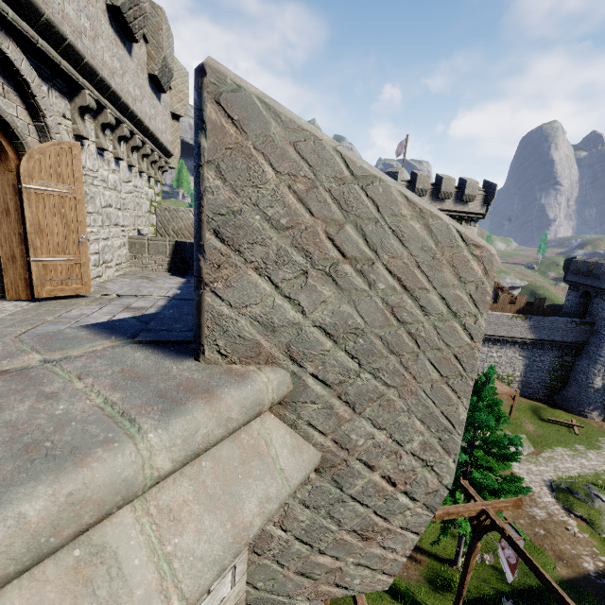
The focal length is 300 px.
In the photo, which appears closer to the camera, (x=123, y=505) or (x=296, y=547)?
(x=123, y=505)

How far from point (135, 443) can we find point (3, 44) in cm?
617

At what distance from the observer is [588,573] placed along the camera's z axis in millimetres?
16531

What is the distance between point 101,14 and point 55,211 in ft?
14.8

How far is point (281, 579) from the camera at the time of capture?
143cm

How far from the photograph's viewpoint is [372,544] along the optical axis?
1.49 metres

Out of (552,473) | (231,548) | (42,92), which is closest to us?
(231,548)

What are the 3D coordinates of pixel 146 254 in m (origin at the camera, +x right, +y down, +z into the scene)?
(-4.85, -1.48, 9.38)

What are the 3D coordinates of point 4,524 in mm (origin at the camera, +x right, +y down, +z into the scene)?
(-512, 381, 520)

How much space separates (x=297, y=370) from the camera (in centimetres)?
119

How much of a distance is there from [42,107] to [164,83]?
21.9 ft

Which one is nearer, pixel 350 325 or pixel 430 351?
pixel 350 325

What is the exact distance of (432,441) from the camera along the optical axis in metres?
1.41

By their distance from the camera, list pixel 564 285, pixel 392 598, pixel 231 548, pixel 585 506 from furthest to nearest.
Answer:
pixel 564 285
pixel 585 506
pixel 392 598
pixel 231 548

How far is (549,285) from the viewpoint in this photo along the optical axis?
7919 cm

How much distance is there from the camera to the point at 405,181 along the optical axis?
2738cm

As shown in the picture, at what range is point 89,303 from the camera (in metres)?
5.57

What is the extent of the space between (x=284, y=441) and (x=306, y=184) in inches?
38.1

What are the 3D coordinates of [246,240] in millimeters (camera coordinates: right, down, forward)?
(-193, -213, 1039)

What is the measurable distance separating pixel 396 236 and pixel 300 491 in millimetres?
1152

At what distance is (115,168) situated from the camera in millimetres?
8094

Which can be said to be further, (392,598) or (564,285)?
(564,285)

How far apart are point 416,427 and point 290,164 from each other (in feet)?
4.00
